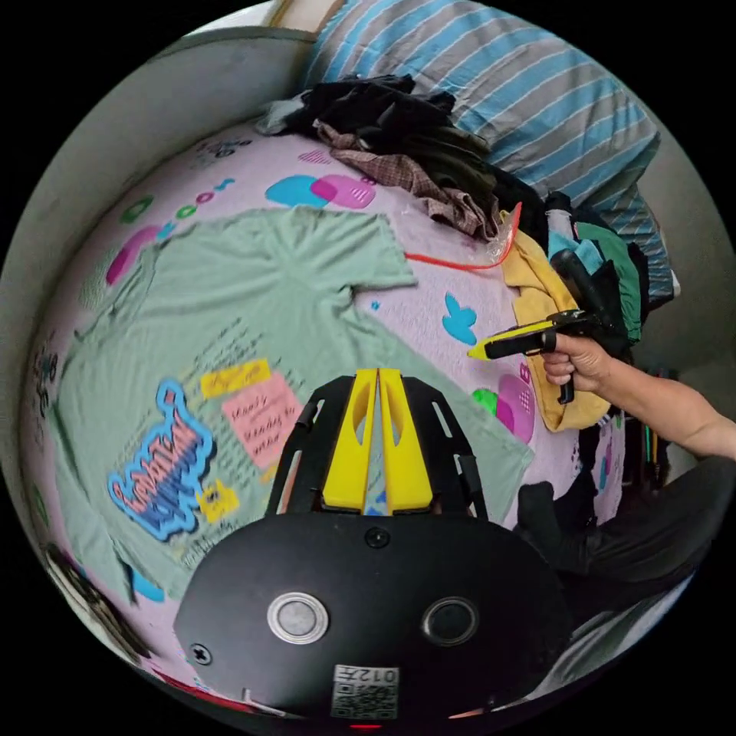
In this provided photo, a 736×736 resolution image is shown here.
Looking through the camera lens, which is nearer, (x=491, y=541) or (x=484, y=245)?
(x=491, y=541)

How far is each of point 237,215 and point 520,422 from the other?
0.66 meters

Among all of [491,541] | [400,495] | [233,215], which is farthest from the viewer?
[233,215]

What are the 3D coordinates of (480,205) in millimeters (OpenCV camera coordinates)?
(306, -467, 440)

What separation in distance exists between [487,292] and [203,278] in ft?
1.76

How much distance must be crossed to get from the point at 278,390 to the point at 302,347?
61 mm

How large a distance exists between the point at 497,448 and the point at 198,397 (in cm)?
45.6

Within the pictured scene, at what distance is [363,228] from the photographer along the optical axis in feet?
1.14

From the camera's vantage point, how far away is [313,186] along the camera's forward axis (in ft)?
1.13

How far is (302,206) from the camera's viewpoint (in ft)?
0.98

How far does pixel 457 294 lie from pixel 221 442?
0.45 meters

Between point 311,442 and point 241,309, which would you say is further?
point 241,309

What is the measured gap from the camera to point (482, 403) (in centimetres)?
34.3

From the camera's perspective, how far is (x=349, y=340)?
0.936ft

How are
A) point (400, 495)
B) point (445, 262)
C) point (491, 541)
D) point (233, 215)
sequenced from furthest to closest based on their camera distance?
point (445, 262), point (233, 215), point (400, 495), point (491, 541)

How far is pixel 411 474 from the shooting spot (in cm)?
6.9

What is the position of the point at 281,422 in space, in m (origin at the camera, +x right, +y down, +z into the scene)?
(-0.102, 0.055, 0.236)

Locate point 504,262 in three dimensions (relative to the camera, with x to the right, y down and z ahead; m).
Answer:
(0.362, -0.299, 0.466)

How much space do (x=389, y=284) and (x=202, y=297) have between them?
0.28 meters

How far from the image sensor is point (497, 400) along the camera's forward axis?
357mm

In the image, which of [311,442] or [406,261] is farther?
[406,261]

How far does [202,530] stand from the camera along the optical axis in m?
0.17

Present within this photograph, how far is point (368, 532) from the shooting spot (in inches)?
1.91
